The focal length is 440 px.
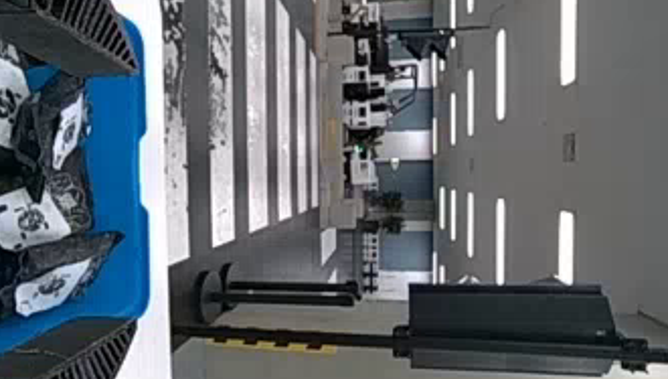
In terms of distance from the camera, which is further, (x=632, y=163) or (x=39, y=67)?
(x=632, y=163)

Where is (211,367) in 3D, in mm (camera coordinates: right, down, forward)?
(-738, 1075, 2560)

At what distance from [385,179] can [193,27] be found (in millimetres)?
7982

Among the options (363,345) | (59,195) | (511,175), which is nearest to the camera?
(59,195)

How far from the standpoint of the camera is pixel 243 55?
3.322 m

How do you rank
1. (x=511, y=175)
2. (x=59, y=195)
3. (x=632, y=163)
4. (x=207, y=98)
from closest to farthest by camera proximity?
(x=59, y=195)
(x=207, y=98)
(x=632, y=163)
(x=511, y=175)

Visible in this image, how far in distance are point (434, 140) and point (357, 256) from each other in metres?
3.116

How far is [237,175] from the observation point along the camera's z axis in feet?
10.412

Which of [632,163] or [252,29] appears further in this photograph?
[252,29]

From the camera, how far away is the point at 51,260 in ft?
1.133

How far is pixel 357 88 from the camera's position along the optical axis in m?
9.220

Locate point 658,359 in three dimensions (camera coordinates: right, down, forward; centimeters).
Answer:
(108.6, 57.3, 155.0)

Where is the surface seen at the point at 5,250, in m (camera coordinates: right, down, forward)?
(-0.271, 0.050, 0.336)

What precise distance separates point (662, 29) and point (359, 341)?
2.761 metres

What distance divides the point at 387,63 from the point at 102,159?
9.122 meters

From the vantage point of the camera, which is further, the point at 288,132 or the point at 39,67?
the point at 288,132

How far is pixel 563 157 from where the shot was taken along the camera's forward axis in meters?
4.292

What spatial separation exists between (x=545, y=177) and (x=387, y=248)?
19.117 ft

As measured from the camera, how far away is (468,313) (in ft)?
5.592

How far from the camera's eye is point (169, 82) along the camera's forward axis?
2.166 meters

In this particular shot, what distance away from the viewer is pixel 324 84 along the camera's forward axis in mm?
7185

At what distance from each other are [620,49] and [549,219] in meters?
1.813

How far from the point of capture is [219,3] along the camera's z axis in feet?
9.308
